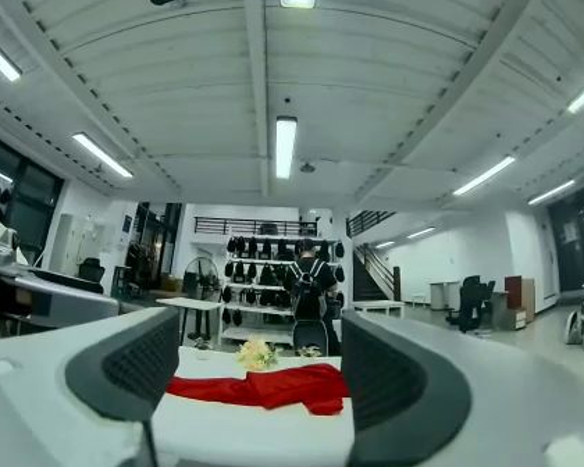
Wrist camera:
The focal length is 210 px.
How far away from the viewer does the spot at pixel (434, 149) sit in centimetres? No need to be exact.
263
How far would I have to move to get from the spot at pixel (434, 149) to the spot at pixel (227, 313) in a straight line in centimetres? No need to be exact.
395
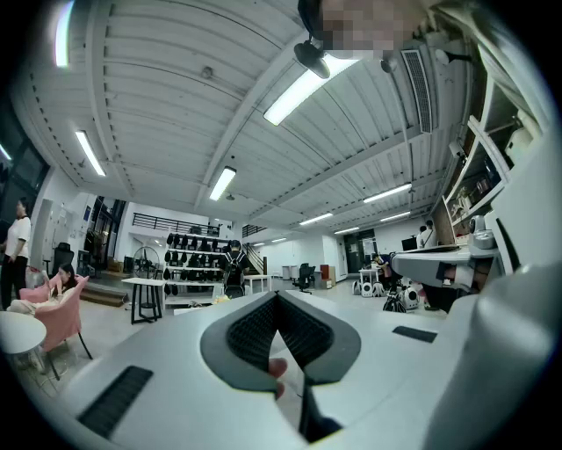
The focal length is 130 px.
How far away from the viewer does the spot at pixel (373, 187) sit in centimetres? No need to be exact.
281
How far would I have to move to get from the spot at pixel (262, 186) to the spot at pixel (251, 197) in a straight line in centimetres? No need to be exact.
60
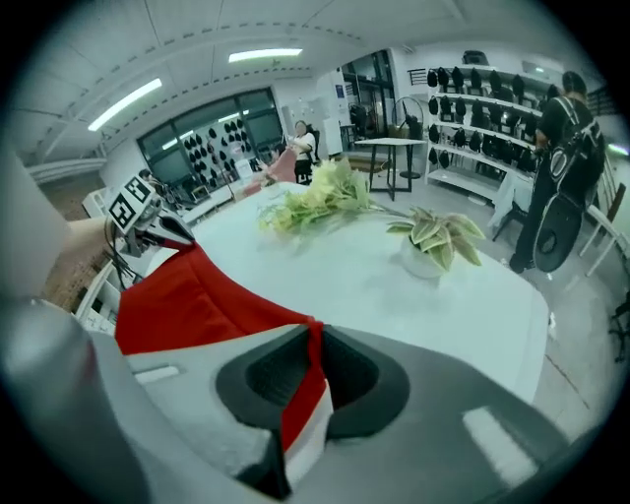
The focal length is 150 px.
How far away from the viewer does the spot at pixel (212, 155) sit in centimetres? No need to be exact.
290
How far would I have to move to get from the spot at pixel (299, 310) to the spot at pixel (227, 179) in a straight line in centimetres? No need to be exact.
444
